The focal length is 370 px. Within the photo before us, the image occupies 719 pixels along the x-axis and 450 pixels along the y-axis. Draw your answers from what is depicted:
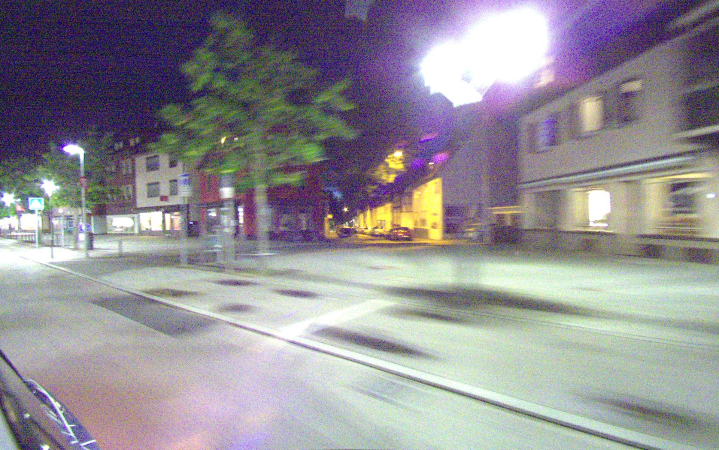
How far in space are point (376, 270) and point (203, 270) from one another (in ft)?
16.6

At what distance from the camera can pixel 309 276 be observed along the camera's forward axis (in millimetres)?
9382

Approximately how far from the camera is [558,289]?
691cm

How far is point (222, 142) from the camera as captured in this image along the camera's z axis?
11.6 m

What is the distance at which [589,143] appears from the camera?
49.2 ft

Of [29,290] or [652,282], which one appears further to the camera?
[29,290]

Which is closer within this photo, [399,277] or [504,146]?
[399,277]

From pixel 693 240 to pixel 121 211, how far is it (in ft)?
164

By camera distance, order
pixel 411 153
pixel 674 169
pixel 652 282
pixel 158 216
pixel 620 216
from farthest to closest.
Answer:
pixel 158 216 → pixel 411 153 → pixel 620 216 → pixel 674 169 → pixel 652 282

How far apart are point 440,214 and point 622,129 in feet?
73.2

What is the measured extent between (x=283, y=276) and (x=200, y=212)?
31.7m

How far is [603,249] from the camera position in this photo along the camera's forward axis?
46.4ft

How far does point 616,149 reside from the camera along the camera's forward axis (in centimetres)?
1357

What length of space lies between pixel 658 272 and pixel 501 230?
16.3 m

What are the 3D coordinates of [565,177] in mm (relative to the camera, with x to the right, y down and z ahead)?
(9062, -1922, 16008)

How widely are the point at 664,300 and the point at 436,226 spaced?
103ft

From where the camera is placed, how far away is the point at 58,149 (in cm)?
2221

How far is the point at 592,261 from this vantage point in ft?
34.4

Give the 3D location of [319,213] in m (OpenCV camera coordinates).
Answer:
(-3.16, -0.93, 34.15)

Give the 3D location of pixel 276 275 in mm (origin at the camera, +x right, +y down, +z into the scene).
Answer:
(-2028, 1295, 9741)

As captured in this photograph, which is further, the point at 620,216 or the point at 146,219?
the point at 146,219

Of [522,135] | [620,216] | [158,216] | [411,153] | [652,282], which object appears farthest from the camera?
[158,216]

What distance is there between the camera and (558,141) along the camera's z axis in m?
16.9
